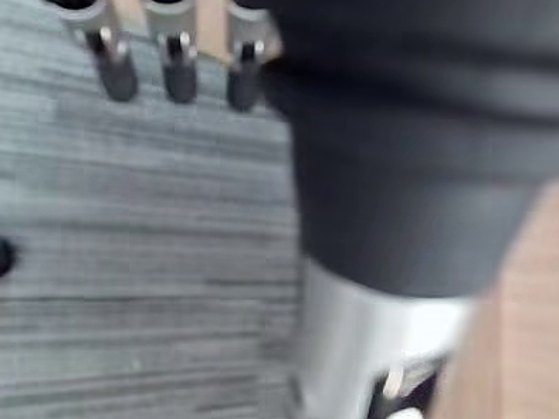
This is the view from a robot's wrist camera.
Query: Compute the depth of pixel 375,289 in camera coordinates. In cm, please.
Result: 7.4 centimetres
Query: In terms of distance from the camera, by what margin does pixel 514,262 exceed pixel 351,406 (cm)?
Result: 62.6 centimetres
Query: What is the range offset of pixel 102,357 behind pixel 152,12 (cm)?
Result: 43.2 centimetres
Query: Please estimate how far pixel 102,357 lies from pixel 152,12. In cm, please.
Result: 53.9 centimetres
Query: Estimate how far pixel 410,399 lies from pixel 351,406 in the physical scene. In cm, please.
Result: 1.5 centimetres
Query: How far is pixel 263,37 from where the picture was taken (cm)?
Result: 13.0 centimetres
Query: Tell me the distance from the camera to pixel 410,399. In cm, please.
Result: 11.4 centimetres
